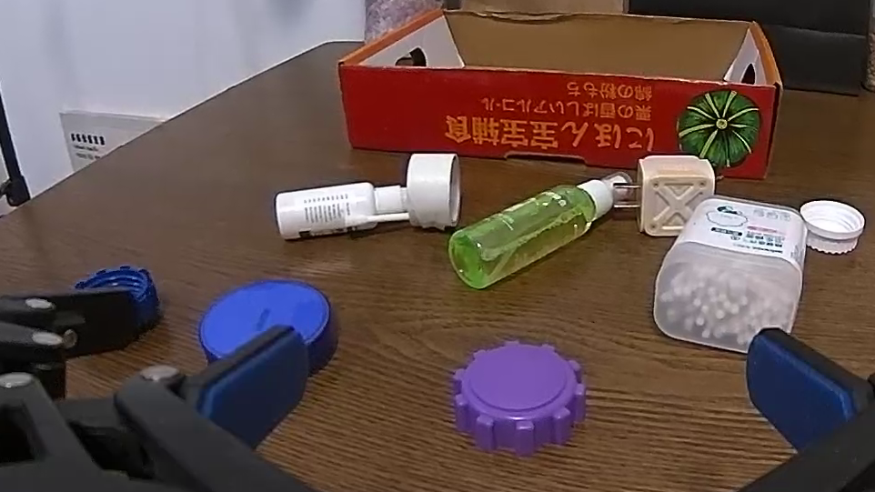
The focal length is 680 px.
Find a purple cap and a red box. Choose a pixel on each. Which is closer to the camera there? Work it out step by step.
Purple cap: at (518, 397), depth: about 25.3 cm
Red box: at (561, 116), depth: about 48.4 cm
Comparison: 25.3 < 48.4
Closer: purple cap
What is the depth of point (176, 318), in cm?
32.5
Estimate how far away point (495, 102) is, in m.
0.490
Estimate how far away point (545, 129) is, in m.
0.490
